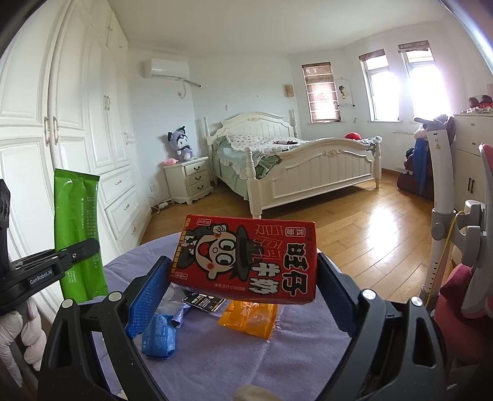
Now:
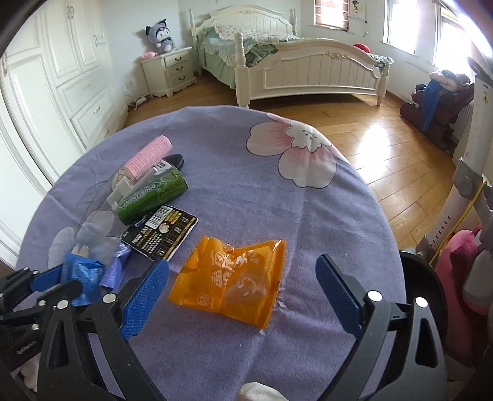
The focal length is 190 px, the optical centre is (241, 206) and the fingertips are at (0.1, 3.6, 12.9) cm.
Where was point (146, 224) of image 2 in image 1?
[199, 294]
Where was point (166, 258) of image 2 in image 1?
[214, 310]
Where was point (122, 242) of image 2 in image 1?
[184, 302]
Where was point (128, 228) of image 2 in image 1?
[187, 296]
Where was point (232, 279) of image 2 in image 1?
[251, 314]
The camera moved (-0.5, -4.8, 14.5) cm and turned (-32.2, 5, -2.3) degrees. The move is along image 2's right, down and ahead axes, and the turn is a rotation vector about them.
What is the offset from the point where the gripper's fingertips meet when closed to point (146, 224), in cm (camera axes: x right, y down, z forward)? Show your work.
Same point in image 1: (199, 294)
Lens distortion: too large to triangulate
Depth ≈ 17.0 cm
Right of the camera ≈ -9.4 cm
Down from the camera ≈ 1.8 cm
From the fingertips = (right, down, depth) − fingertips = (-9.4, 1.8, 17.0) − (0.1, 3.6, 12.9) = (-9.5, -1.8, 4.1) cm
Between the fingers? no
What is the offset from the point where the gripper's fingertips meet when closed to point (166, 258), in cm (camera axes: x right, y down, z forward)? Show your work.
Same point in image 1: (214, 310)
Lens distortion: too large to triangulate
Depth ≈ 14.6 cm
Right of the camera ≈ -6.3 cm
Down from the camera ≈ 4.4 cm
From the fingertips = (right, down, depth) − fingertips = (-6.3, 4.4, 14.6) − (0.1, 3.6, 12.9) = (-6.4, 0.8, 1.7) cm
Between the fingers? no
